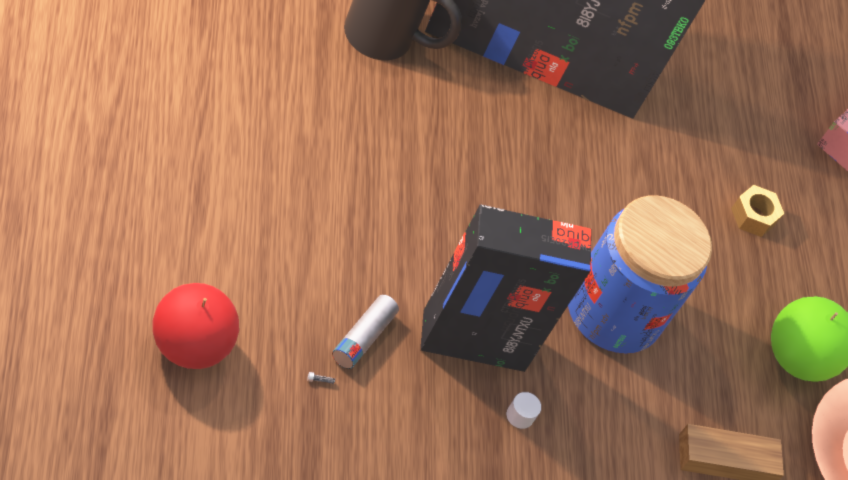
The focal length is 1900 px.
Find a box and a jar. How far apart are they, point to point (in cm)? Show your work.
Box: pixel (505, 288), depth ≈ 149.5 cm
Jar: pixel (641, 274), depth ≈ 154.1 cm
Difference across the image ≈ 11.2 cm
Depth difference = 154.1 - 149.5 = 4.6 cm
Total distance = sqrt(difference across the image^2 + depth difference^2) = sqrt(11.2^2 + 4.6^2) = 12.1 cm
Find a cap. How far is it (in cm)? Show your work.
Position in the image: (523, 410)
Edge pixels: (513, 425), (533, 395)
Span in pixels = sqrt((533 - 513)^2 + (425 - 395)^2) = 36 px
Actual span ≈ 2.9 cm
Depth = focal length * actual span / span in pixels = 1900 * 2.9 / 36 = 153.1 cm
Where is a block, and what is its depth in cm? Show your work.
Position in the image: (730, 454)
Edge pixels: (679, 446), (782, 463)
Span in pixels = sqrt((782 - 679)^2 + (463 - 446)^2) = 104 px
Actual span ≈ 8.8 cm
Depth = focal length * actual span / span in pixels = 1900 * 8.8 / 104 = 160.8 cm
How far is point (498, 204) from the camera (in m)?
1.69
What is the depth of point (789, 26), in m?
1.91
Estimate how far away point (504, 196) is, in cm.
169.3
